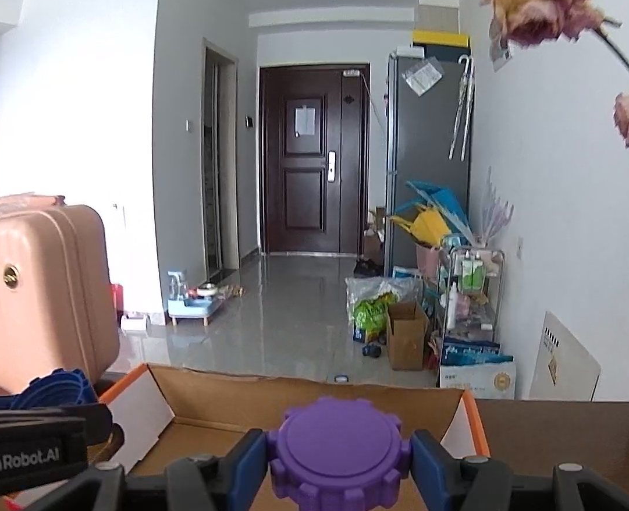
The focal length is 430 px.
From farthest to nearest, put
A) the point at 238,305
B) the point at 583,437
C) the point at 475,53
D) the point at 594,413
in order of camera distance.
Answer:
the point at 238,305
the point at 475,53
the point at 594,413
the point at 583,437

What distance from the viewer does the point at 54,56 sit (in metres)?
2.475

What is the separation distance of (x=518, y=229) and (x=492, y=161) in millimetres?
643

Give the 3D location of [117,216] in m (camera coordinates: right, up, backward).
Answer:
(-1.279, 0.295, -2.634)

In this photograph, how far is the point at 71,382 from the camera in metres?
0.183

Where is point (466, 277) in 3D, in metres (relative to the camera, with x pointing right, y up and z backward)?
(0.624, -0.077, -1.710)

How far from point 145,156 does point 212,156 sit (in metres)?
1.167

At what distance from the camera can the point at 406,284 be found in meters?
2.589

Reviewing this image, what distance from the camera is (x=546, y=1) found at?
19.5cm

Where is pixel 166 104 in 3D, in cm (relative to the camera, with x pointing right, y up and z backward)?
(-98.0, 104.1, -267.2)

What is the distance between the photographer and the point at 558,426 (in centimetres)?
39.6

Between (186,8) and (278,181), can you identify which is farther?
(278,181)

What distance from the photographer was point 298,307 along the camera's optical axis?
3151 millimetres

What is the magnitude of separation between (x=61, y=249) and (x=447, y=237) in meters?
1.947

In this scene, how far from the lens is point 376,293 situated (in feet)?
8.643

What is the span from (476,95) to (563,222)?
64.28 inches

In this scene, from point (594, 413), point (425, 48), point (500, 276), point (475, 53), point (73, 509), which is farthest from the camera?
point (425, 48)

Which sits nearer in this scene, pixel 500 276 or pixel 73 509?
pixel 73 509

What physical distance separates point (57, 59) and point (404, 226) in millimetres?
2702

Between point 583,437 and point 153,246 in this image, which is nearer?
point 583,437

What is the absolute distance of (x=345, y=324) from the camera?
9.139ft

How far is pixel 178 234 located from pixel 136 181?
1.876 feet

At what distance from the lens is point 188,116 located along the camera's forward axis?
3.033m
